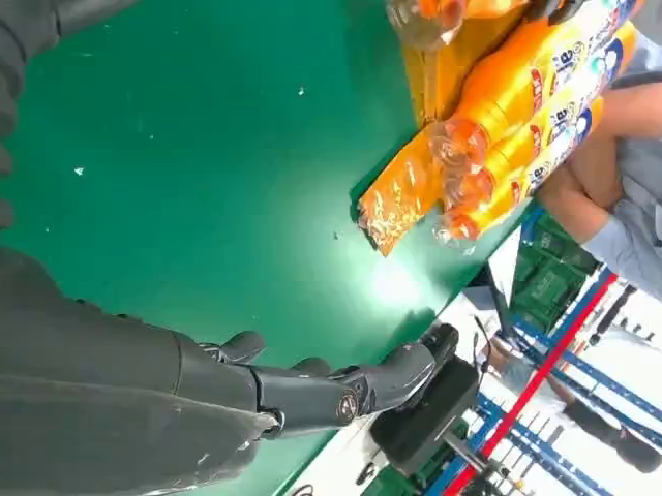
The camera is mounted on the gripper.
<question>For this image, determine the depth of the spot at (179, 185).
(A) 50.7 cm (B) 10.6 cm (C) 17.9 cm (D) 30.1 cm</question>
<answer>(D) 30.1 cm</answer>
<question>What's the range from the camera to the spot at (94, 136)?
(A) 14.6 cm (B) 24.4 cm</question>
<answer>(B) 24.4 cm</answer>
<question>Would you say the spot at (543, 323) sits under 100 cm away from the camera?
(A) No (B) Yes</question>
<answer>(A) No</answer>
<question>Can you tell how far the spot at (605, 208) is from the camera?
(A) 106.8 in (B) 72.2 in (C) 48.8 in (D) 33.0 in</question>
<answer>(D) 33.0 in</answer>
